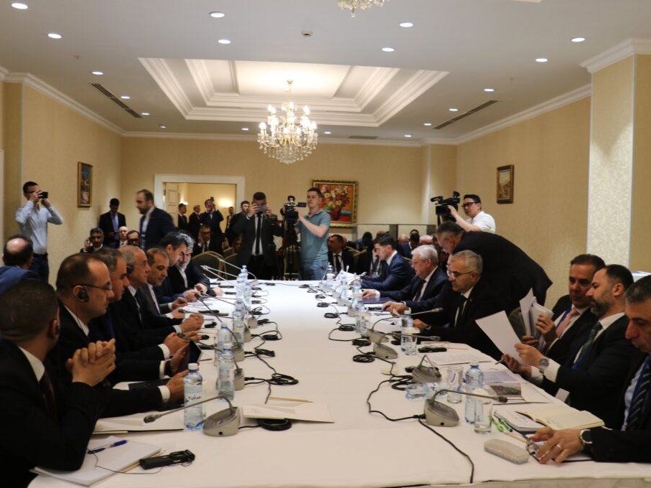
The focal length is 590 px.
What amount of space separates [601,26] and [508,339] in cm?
397

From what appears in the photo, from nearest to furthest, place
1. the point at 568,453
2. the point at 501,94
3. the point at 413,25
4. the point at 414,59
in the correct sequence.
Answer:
the point at 568,453, the point at 413,25, the point at 414,59, the point at 501,94

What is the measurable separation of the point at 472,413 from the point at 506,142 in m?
8.52

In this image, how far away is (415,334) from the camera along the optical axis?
133 inches

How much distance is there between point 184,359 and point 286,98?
775 cm

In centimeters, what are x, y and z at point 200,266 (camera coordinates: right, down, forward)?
(-147, 27, 701)

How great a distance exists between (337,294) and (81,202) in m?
6.22

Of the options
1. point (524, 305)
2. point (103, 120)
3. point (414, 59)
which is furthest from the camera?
point (103, 120)

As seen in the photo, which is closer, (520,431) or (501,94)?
(520,431)

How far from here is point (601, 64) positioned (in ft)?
20.4

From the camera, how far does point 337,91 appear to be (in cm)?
981

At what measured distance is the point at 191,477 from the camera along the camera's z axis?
162 centimetres

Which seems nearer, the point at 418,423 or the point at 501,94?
the point at 418,423

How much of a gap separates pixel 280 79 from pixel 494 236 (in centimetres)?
578

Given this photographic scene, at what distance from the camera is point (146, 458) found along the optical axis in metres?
1.72

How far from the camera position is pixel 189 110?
409 inches

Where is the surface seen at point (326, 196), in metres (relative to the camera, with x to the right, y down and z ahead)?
(0.02, -1.02, 12.64)

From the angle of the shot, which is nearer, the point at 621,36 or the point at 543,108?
the point at 621,36

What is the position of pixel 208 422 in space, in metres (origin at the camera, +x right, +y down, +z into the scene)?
(-0.38, 0.58, 1.94)

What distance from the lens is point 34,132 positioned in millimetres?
8120

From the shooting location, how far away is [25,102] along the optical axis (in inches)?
309

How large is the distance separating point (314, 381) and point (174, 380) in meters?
0.61

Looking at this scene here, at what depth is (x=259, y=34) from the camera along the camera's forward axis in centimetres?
580
